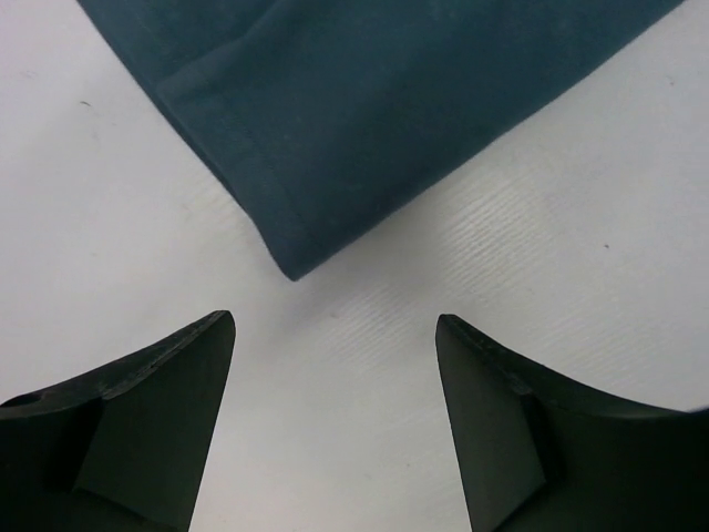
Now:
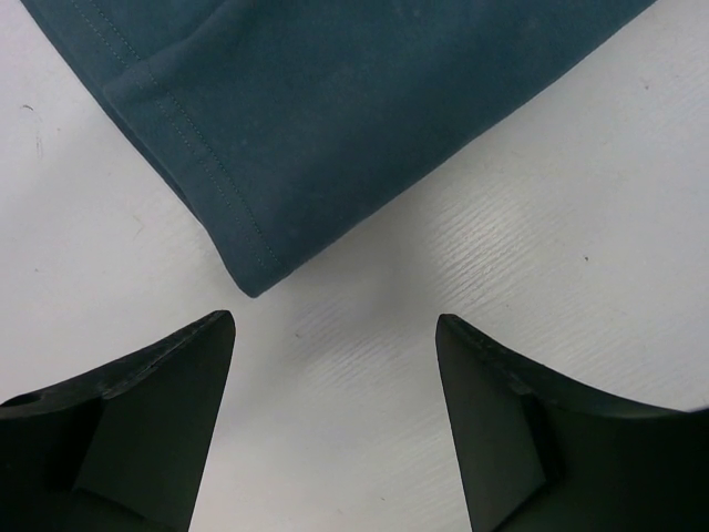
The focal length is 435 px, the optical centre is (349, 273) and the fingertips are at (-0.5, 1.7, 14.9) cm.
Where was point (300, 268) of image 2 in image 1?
[337, 254]
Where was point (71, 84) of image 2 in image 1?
[126, 82]
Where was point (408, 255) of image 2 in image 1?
[437, 242]
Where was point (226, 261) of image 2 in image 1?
[270, 247]
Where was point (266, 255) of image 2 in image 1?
[307, 242]
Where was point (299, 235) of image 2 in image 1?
[338, 224]
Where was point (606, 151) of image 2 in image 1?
[629, 144]
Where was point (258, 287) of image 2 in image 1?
[299, 271]
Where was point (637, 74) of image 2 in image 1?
[663, 71]
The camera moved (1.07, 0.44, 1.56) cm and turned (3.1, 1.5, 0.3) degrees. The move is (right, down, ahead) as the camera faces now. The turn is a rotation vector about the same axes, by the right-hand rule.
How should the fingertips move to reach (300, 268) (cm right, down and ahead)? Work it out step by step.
Same point in image 1: (337, 254)
Lens distortion: small
Corrected for the turn = (337, 254) rotated by (-3.1, -1.5, -0.3) degrees = (326, 278)
Shift in x = 326 - 300 = 26 px
Pixels from centre = 326 - 349 = -23 px
Depth = (focal length * move right - pixels from centre * move ahead) / shift = (435 * 1.07 - (-23) * 1.56) / 26 = (465.45 - (-35.88)) / 26 = 501.33 / 26 = 19.3 cm
Right of the camera = (x - centre x) * depth / focal length = (300 - 349) * 19.3 / 435 = -2.2 cm
Down from the camera = (y - centre y) * depth / focal length = (268 - 273) * 19.3 / 435 = -0.2 cm
From the fingertips = (right, down, depth) - fingertips = (-2.2, -0.2, 19.3) - (-0.5, 1.7, 14.9) = (-1.7, -1.9, 4.4) cm
Between the fingers? no
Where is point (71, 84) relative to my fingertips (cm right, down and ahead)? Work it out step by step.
Same point in image 1: (126, 82)
Lens distortion: small
Corrected for the turn = (126, 82) rotated by (-3.1, -1.5, -0.3) degrees = (116, 108)
Shift in x = 116 - 71 = 45 px
Pixels from centre = 116 - 349 = -233 px
Depth = (focal length * move right - pixels from centre * move ahead) / shift = (435 * 1.07 - (-233) * 1.56) / 45 = (465.45 - (-363.48)) / 45 = 828.93 / 45 = 18.4 cm
Right of the camera ~ -12.0 cm
Down from the camera ~ -8.1 cm
From the fingertips = (right, down, depth) - fingertips = (-12.0, -8.1, 18.4) - (-0.5, 1.7, 14.9) = (-11.5, -9.8, 3.5) cm
Between the fingers? no
